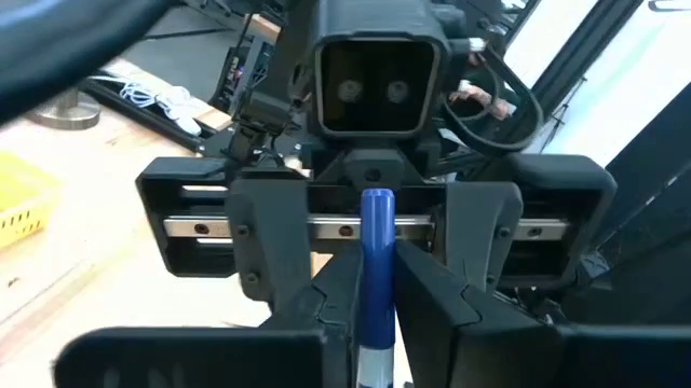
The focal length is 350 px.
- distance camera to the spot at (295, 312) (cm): 6.3
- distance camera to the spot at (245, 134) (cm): 57.0
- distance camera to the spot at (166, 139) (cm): 58.7
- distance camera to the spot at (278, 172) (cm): 14.1
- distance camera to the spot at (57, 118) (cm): 48.3
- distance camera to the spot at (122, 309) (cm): 33.4
